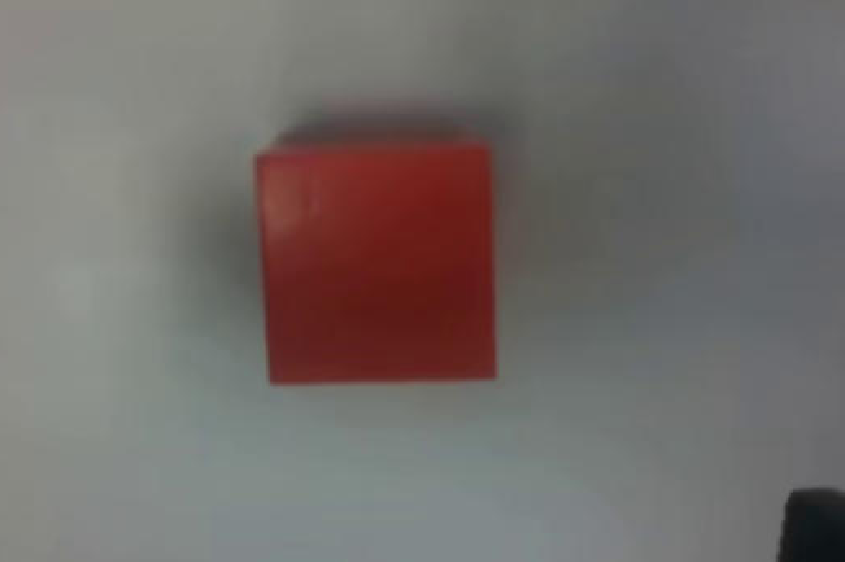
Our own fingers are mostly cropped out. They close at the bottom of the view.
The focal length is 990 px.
The gap between the jaw tips and the red block is about 7.1 cm.
